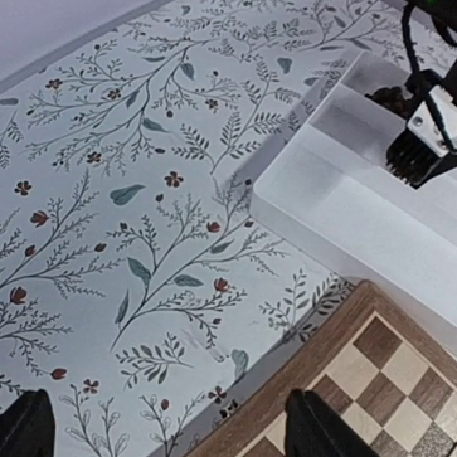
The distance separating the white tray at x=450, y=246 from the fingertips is 0.37 m.
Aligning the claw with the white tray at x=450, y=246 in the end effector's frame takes 0.27 m right and 0.10 m down.
